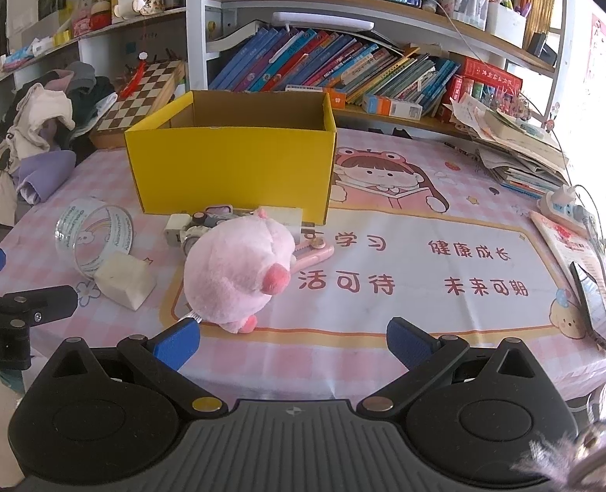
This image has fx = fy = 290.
Can you see the pink utility knife? (yes/no)
yes
What distance is there between the cream block seen at (x=125, y=280) and the point at (x=372, y=199)?
33.0 cm
Point to the pink plush pig, then give the depth in cm.
(x=239, y=268), 18.5 cm
